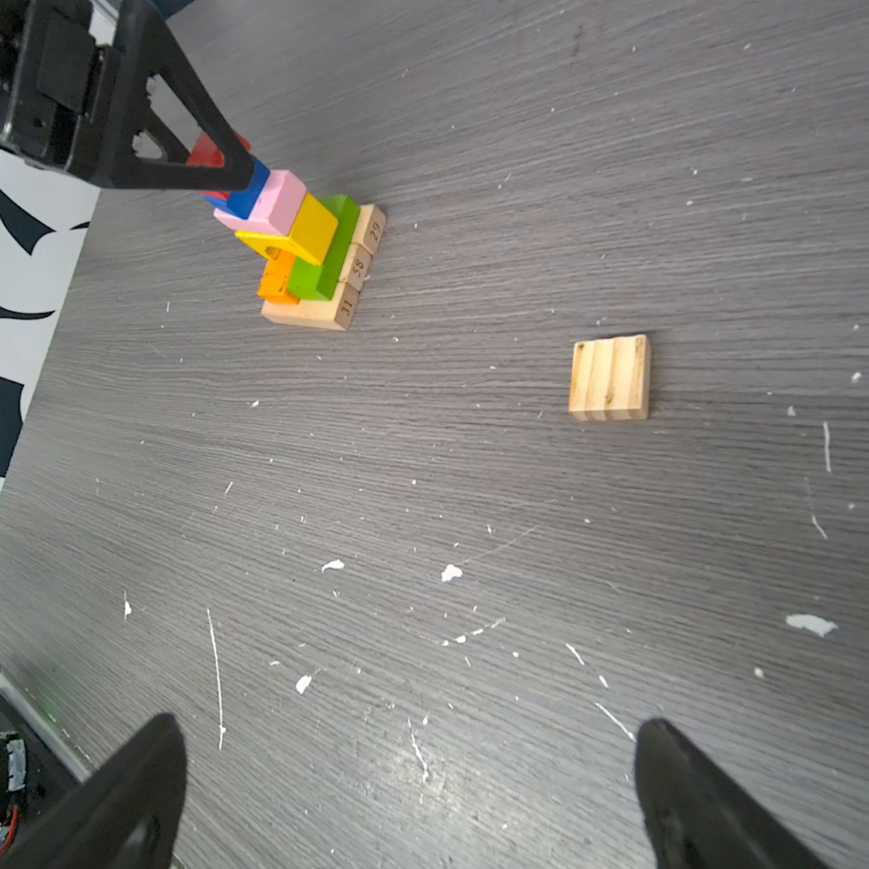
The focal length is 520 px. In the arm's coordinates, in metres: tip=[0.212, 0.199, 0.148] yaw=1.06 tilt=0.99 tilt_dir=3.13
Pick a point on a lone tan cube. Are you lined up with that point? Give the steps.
Lone tan cube: at (610, 377)
Going straight down, the gripper lands at: (617, 691)
Gap right in the picture: about 0.018 m
Gap up in the picture: about 0.110 m
Picture right, in the arm's axes = (cos(yaw), sin(yaw)) = (cos(1.06), sin(1.06)) = (0.489, 0.872)
Picture up, in the arm's axes = (-sin(yaw), cos(yaw)) = (-0.872, 0.489)
Move = gap right * picture right + gap up * picture up = 0.018 * (0.489, 0.872) + 0.110 * (-0.872, 0.489) = (-0.087, 0.069) m
Target = tip + move = (0.212, 0.199) + (-0.087, 0.069) = (0.125, 0.268) m
Length of the move = sqrt((-0.087)^2 + 0.069^2) = 0.111 m
Lined up (within 0.02 m)? 0.111 >= 0.02, so no
